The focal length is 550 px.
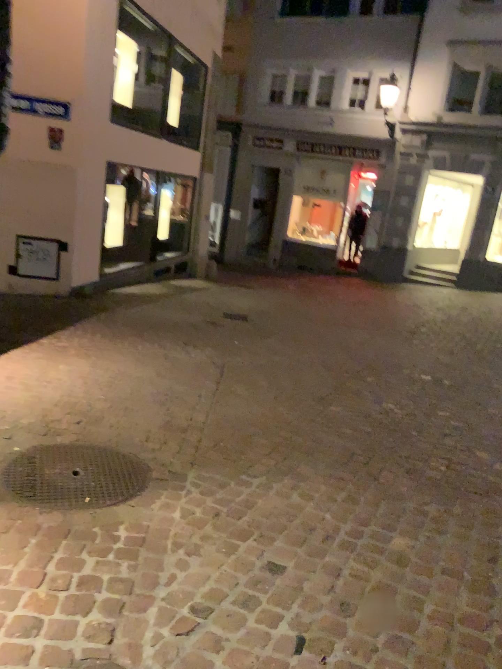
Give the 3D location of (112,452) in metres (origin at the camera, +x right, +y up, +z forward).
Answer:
(-0.75, -0.68, 3.01)

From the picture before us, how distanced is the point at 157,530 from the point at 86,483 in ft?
1.72

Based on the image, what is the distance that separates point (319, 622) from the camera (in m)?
1.81

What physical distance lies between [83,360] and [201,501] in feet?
7.74

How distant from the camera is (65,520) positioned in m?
2.29

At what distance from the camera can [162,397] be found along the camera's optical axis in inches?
156

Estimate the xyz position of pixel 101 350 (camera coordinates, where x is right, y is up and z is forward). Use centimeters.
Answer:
(-133, -21, 496)

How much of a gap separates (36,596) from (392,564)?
4.22ft

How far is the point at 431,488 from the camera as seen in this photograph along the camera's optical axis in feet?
9.12

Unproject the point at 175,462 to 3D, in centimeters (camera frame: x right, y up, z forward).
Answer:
(-40, -73, 298)

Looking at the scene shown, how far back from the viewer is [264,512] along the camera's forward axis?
8.18 feet

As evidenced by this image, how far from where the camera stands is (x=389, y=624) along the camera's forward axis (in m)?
1.81

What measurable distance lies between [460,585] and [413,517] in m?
0.48

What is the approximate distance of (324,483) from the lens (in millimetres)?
2803

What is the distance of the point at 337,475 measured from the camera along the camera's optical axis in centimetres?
290

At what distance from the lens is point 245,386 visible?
4.40m

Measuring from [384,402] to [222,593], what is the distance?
8.21ft

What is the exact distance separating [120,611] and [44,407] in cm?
191
